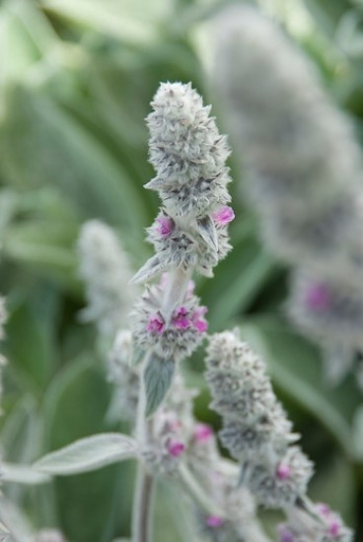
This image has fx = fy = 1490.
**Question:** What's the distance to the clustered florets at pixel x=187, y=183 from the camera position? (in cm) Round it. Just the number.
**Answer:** 47

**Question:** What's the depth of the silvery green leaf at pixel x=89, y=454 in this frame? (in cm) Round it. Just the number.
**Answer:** 56

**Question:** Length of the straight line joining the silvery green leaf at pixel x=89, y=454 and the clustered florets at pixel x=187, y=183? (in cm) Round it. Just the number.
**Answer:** 14

